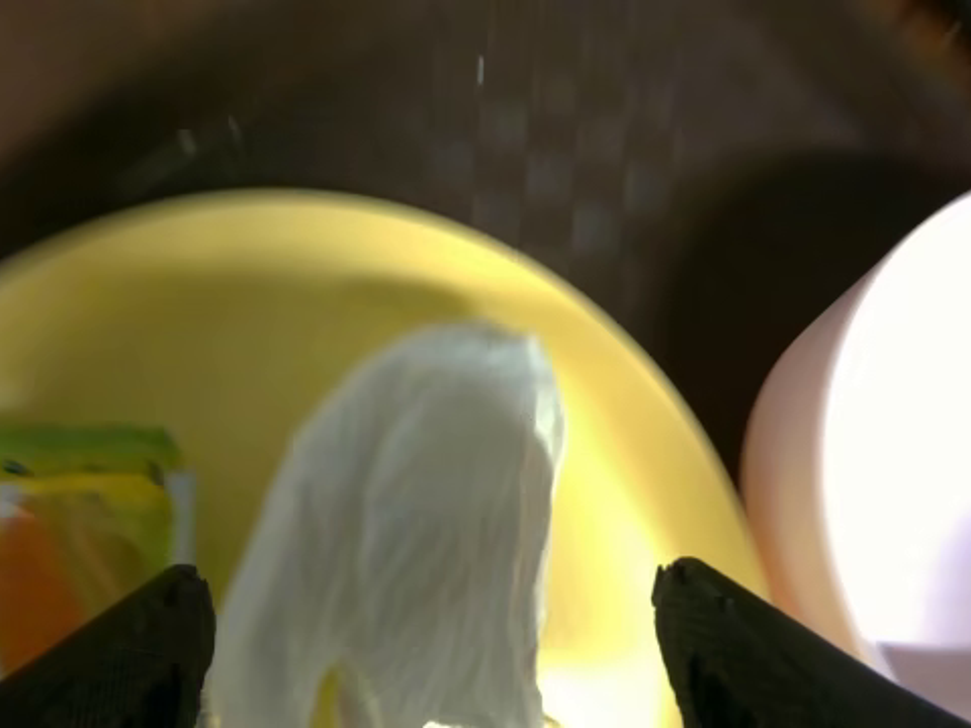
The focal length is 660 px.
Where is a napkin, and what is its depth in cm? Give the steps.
Location: (423, 486)
Edges: (259, 517), (549, 542)
Size in the image = sqrt((549 - 259)**2 + (542 - 517)**2) = 291 px
Physical size ~ 5.1 cm
Distance from the camera = focal length * physical size / size in the image = 660 * 5.1 / 291 = 11.6 cm
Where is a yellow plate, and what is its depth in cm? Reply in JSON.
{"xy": [183, 286], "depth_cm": 13.9}
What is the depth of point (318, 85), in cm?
16.5
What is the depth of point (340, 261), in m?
0.14
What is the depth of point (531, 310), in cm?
13.7
